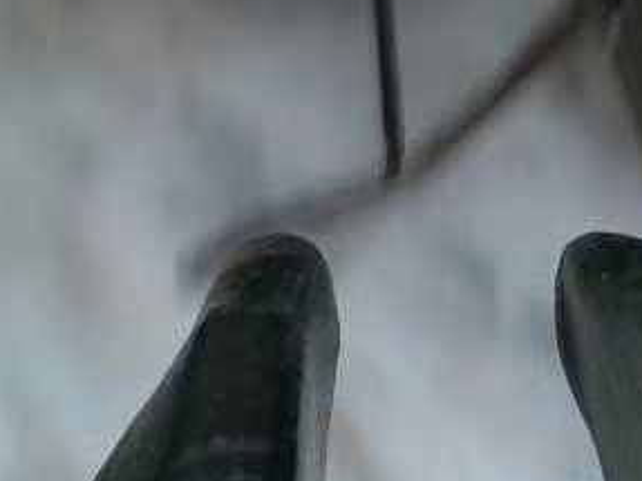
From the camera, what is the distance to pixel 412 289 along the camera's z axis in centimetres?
84.4

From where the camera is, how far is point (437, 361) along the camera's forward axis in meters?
0.82

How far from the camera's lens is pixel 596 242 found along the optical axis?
11.0 centimetres

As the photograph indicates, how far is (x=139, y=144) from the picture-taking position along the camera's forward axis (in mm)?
915

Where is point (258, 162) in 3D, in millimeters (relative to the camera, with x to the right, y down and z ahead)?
(-62, -77, 902)

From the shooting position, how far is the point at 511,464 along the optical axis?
2.562 ft

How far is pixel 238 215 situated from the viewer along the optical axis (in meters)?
0.87

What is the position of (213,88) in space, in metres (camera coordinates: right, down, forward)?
(-0.112, -0.159, 0.951)

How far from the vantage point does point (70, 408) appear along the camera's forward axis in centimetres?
80.5

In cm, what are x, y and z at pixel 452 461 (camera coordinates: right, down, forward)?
(11.4, 19.0, 78.2)

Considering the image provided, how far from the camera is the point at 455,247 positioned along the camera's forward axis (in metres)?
0.86

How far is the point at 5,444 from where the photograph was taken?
0.80 meters
